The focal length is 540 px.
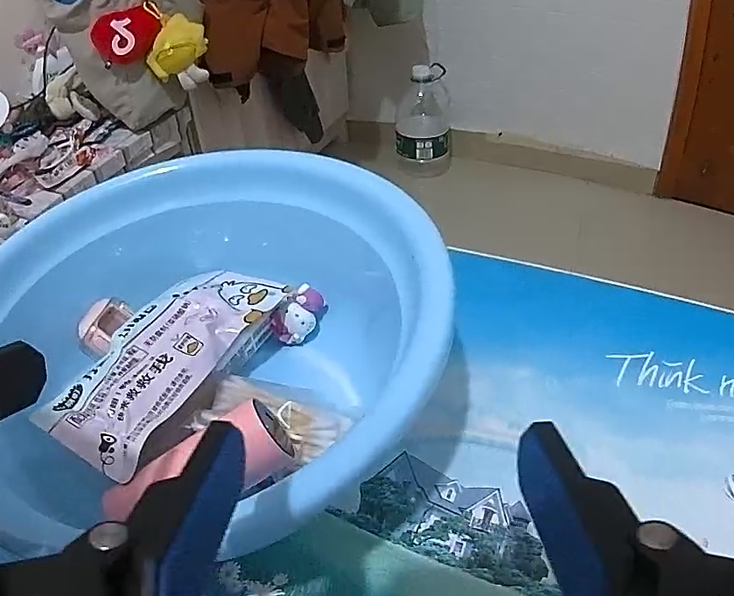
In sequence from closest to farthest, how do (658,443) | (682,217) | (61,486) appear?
(61,486) → (658,443) → (682,217)

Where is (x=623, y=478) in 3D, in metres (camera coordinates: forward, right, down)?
(0.222, 0.121, 0.086)

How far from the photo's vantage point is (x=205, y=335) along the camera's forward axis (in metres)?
0.25

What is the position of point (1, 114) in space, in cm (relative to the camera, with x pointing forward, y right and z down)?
(84.5, -74.3, -36.4)

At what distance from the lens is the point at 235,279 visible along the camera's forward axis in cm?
30.4

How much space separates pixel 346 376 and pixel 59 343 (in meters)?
0.17

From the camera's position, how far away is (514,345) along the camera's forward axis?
0.965 feet

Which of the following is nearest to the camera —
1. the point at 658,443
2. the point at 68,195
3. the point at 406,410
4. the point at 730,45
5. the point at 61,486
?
the point at 406,410

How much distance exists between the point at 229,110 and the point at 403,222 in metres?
0.96

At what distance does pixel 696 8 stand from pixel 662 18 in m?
0.10

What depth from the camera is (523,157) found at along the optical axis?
146.6cm

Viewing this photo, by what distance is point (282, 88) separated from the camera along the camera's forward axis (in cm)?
115.6

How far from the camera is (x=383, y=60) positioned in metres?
1.46

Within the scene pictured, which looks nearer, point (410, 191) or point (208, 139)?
point (208, 139)

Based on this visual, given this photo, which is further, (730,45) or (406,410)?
(730,45)

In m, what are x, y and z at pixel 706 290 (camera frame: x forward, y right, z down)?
(1.065, 0.792, -0.014)

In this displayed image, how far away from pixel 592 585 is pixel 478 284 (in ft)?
0.90

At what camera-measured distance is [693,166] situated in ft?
4.09

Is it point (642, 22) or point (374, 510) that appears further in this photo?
point (642, 22)

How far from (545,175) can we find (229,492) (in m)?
1.51

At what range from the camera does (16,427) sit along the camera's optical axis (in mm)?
208

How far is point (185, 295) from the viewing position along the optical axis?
0.28m

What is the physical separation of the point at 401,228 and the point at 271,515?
0.461 feet
